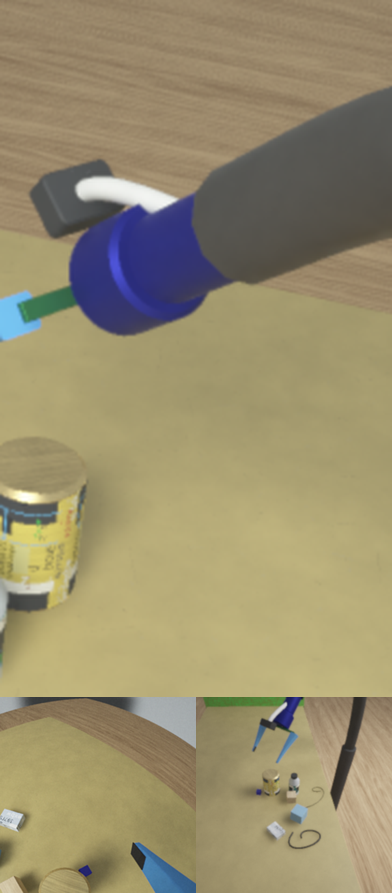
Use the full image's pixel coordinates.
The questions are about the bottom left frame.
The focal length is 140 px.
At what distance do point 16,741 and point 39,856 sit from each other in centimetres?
60.3

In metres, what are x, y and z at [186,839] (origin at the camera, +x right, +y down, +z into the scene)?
(0.298, 0.135, 0.377)

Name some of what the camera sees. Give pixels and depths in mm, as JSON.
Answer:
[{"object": "cube", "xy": [85, 870], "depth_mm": 255}, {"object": "block", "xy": [13, 888], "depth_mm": 180}, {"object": "can", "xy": [64, 892], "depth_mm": 151}, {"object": "box", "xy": [11, 820], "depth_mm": 293}]

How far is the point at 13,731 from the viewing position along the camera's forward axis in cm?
66.6

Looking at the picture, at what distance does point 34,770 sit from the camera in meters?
0.455

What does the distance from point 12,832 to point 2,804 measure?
0.105 m

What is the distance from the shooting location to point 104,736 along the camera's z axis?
225.9 cm

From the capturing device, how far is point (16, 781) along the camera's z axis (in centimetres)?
40.7

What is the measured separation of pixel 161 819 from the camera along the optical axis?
0.410 metres

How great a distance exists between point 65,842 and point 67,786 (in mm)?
187

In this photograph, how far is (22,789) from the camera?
38.9 centimetres

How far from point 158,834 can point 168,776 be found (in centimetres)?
169.6

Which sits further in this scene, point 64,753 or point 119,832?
point 64,753

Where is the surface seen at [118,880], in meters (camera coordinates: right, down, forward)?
(0.054, 0.190, 0.270)

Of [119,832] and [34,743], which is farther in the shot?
[34,743]

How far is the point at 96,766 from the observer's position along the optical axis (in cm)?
52.3

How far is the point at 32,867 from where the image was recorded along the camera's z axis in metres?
0.251
